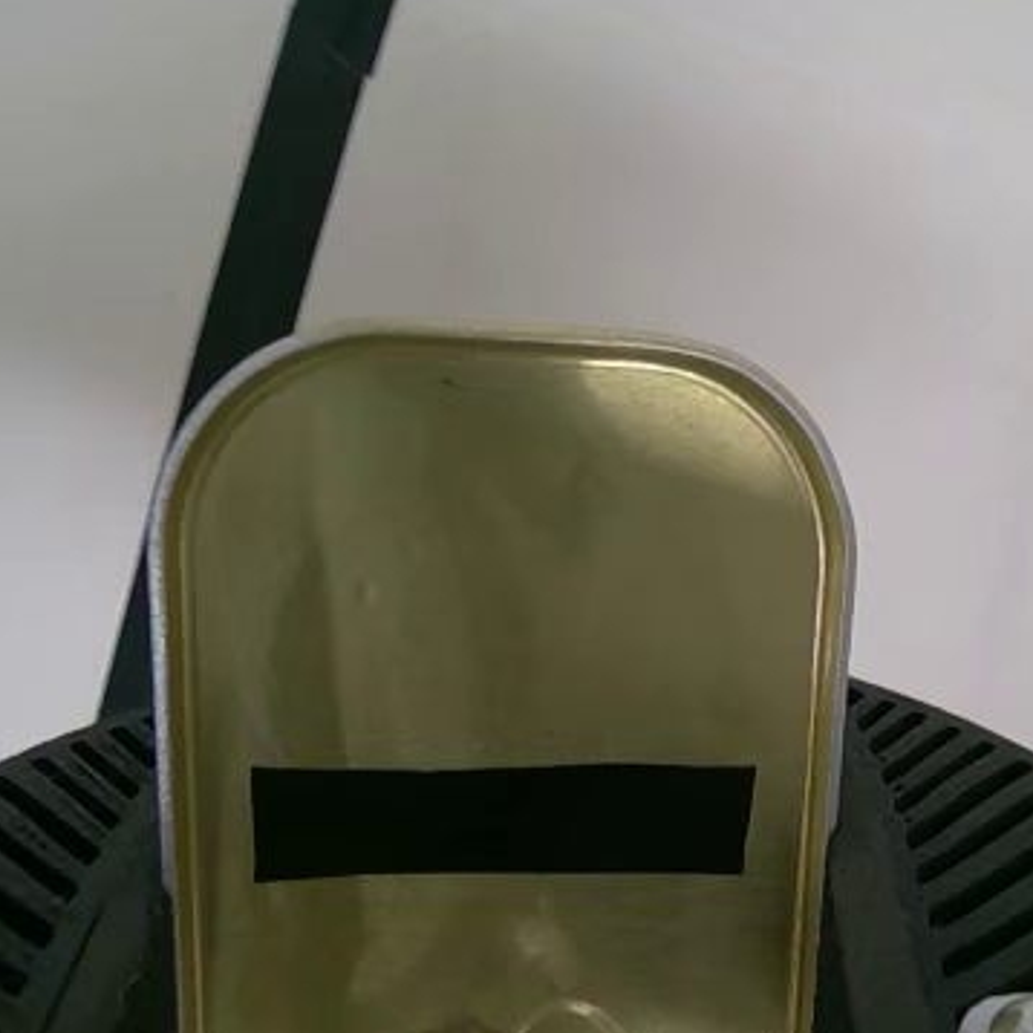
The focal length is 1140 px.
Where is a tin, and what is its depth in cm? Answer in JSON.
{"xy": [500, 610], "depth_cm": 9.2}
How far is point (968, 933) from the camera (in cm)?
8.0
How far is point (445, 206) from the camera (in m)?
0.24
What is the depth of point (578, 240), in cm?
25.1
